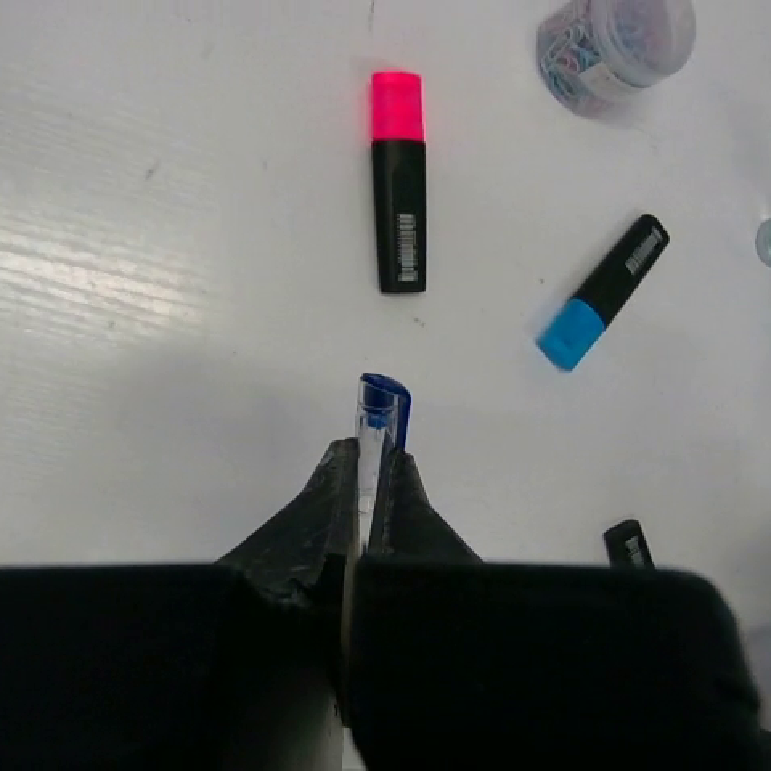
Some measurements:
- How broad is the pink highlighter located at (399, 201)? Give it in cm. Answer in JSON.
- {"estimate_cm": 2.5}
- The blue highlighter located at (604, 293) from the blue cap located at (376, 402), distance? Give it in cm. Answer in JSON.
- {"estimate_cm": 24.8}
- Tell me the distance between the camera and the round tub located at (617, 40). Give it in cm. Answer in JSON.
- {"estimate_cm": 29.8}
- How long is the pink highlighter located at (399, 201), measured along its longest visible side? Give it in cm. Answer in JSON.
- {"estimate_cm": 10.4}
